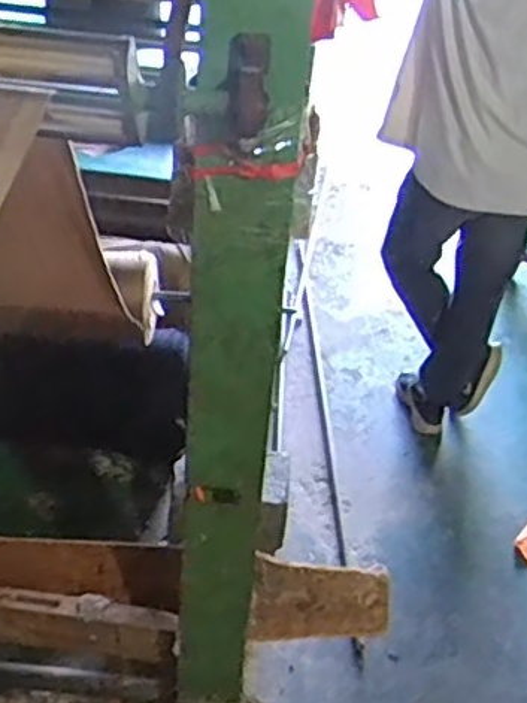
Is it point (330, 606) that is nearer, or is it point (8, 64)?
point (8, 64)

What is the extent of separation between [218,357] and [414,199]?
131.9 cm

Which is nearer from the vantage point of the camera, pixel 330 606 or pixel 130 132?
pixel 130 132

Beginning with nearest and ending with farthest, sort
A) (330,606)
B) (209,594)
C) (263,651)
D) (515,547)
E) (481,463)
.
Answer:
1. (209,594)
2. (330,606)
3. (263,651)
4. (515,547)
5. (481,463)

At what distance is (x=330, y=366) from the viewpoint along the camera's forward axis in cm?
296.3

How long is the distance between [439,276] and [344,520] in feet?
2.585

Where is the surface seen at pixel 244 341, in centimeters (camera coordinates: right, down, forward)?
(-2.6, -1.4, 111.6)

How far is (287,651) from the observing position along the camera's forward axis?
191.1 centimetres

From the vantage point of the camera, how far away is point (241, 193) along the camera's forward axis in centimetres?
100.2

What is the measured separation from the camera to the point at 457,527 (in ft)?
7.552

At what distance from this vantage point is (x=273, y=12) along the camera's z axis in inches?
34.78

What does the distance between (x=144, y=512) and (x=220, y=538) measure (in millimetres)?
1015

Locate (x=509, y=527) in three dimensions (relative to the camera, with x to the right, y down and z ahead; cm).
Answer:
(69.1, 49.4, 233.6)

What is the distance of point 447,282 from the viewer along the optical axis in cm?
252.8

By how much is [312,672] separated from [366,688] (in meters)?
0.125

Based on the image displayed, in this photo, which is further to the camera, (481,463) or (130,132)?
(481,463)

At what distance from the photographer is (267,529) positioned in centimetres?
197.0

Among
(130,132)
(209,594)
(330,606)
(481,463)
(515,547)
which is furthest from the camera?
(481,463)

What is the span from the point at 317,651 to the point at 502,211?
1.310 m

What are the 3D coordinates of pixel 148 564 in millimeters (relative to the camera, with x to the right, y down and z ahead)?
(-232, 431, 1676)

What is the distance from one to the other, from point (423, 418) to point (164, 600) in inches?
47.62

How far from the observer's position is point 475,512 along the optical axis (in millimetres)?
2381

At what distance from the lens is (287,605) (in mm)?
1722
